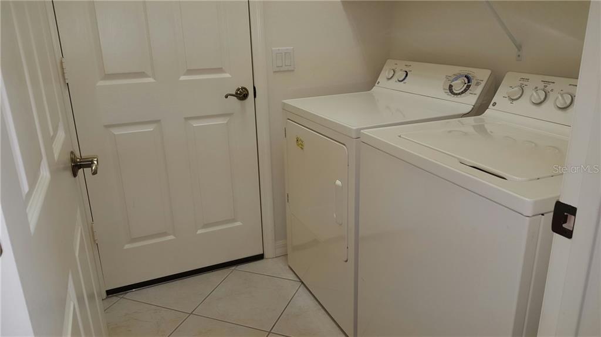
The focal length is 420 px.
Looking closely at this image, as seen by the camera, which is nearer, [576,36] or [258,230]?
[576,36]

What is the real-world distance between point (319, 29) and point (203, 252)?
1320 mm

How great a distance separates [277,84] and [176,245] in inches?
38.5

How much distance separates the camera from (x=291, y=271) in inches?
89.5

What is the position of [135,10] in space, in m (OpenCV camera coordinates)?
(-0.71, -0.67, 1.80)

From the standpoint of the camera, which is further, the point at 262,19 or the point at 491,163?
the point at 262,19

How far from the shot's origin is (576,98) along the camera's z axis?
64 cm

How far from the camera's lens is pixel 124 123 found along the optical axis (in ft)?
6.27

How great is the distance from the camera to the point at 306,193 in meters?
1.89

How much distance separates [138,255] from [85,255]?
101 cm

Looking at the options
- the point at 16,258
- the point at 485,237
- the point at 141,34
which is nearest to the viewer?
the point at 16,258

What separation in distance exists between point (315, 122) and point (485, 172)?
80cm

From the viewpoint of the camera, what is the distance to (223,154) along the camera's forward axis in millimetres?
2131

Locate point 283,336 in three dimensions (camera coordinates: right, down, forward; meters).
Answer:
(-0.07, 0.72, 1.80)

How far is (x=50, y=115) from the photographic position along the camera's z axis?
905 millimetres

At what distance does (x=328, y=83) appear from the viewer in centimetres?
225

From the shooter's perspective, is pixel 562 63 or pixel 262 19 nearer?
pixel 562 63

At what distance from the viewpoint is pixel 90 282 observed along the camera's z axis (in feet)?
3.77

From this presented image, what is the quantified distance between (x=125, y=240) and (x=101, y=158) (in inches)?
16.9

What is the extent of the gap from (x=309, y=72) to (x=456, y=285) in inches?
56.1

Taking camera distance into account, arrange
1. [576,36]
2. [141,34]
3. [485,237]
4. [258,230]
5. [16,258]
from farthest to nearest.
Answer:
[258,230] > [141,34] > [576,36] > [485,237] > [16,258]

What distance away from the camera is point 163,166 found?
6.68 ft

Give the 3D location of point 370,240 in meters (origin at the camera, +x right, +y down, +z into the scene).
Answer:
(0.24, 0.25, 1.44)
